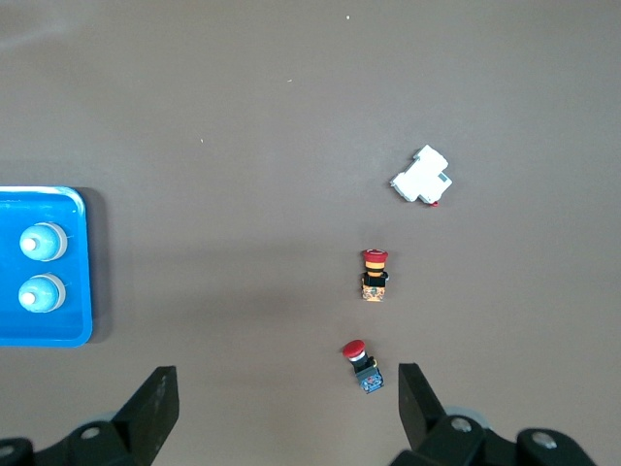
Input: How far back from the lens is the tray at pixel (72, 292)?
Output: In this image, the depth of the tray at pixel (72, 292) is roughly 0.631 meters.
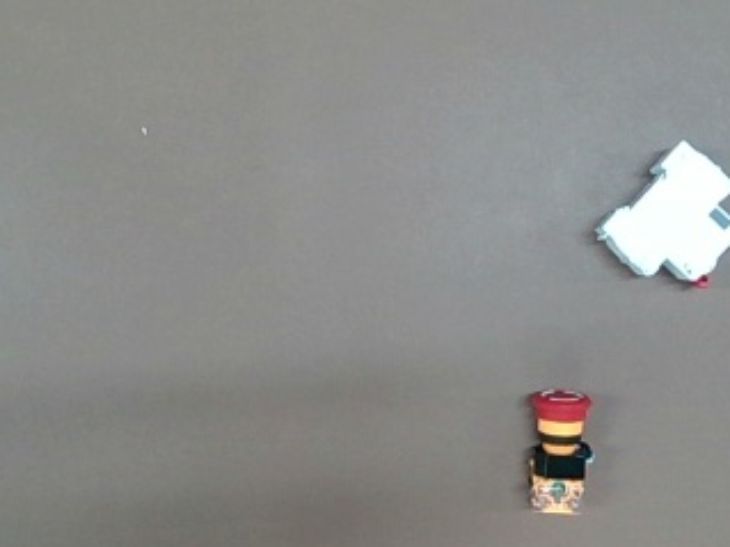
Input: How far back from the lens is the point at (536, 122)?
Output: In this image, the depth of the point at (536, 122) is roughly 0.582 meters.
